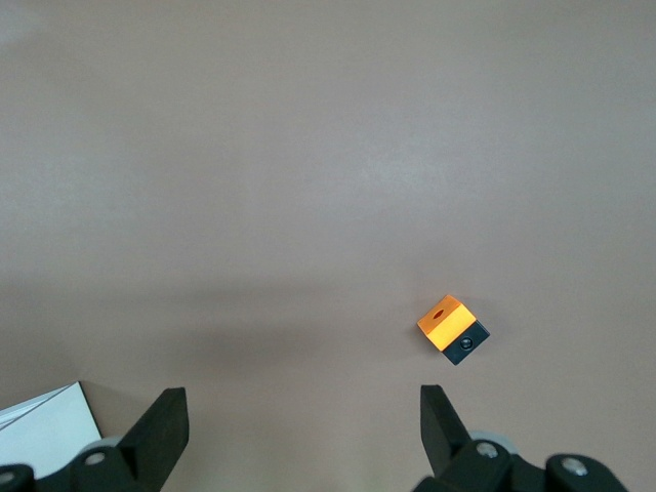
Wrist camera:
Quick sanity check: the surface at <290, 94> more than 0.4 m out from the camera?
yep
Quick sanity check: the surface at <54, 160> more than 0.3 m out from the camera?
yep
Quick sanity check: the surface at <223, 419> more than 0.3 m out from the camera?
yep
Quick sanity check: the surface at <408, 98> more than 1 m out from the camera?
nope
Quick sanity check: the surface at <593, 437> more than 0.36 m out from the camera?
yep
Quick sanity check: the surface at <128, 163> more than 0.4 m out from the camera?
yep
